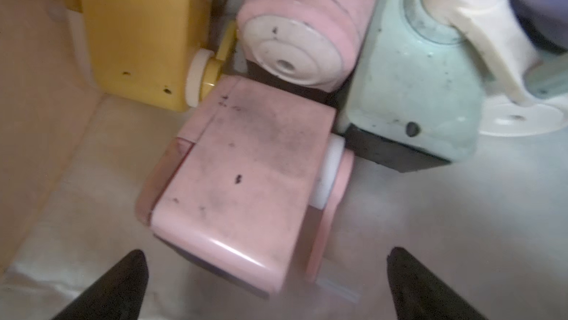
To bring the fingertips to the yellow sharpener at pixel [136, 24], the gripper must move 6.7 cm left, 7.6 cm up and 7.0 cm forward.
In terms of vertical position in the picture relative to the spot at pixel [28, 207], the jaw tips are further down.
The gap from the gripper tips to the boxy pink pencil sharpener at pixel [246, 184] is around 3.1 cm.
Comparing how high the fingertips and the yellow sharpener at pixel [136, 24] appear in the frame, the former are lower.
